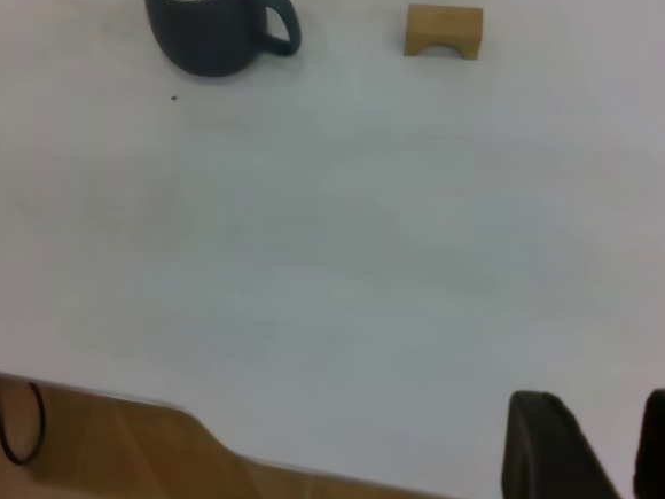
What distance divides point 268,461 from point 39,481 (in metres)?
0.871

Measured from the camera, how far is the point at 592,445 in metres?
0.445

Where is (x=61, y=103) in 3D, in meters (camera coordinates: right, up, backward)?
(-0.218, 0.117, -0.562)

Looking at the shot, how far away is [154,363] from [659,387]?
333 millimetres

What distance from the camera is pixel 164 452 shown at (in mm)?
1158

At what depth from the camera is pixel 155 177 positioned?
0.533m

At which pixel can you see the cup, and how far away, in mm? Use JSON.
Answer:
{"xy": [204, 29], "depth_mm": 509}

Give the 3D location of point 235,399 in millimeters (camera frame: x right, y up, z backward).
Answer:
(-64, -99, -460)

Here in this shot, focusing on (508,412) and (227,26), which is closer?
(508,412)

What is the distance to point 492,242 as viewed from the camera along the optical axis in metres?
0.505

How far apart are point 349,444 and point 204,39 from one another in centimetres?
30.8

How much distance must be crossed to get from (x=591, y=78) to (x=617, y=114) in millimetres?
37

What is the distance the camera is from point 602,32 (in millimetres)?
584

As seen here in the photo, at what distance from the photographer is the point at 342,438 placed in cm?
44.7

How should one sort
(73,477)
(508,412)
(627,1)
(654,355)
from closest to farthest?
(508,412)
(654,355)
(627,1)
(73,477)

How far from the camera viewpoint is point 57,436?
1.180 m

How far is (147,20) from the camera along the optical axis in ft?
1.960

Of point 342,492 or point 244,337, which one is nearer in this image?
point 244,337
